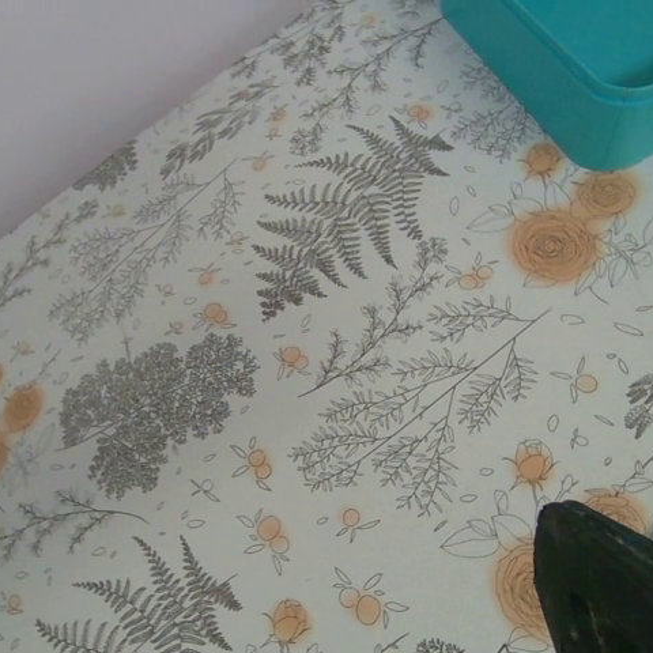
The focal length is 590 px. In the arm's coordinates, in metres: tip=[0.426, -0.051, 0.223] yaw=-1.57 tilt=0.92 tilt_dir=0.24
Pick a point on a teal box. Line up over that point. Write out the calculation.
Teal box: at (629, 74)
Spot straight below the gripper: (391, 580)
Offset right in the picture ≈ 0.167 m
Offset up in the picture ≈ 0.265 m
Picture right, in the arm's axes = (cos(yaw), sin(yaw)) = (cos(-1.57), sin(-1.57)) = (0.001, -1.000)
Picture up, in the arm's axes = (-sin(yaw), cos(yaw)) = (1.000, 0.001)
Move = offset right * picture right + offset up * picture up = 0.167 * (0.001, -1.000) + 0.265 * (1.000, 0.001) = (0.265, -0.167) m
Goal = tip + move = (0.426, -0.051) + (0.265, -0.167) = (0.691, -0.218) m
Length of the move = sqrt(0.265^2 + (-0.167)^2) = 0.313 m
Lined up before the move (within 0.02 m)? 0.313 >= 0.02, so no
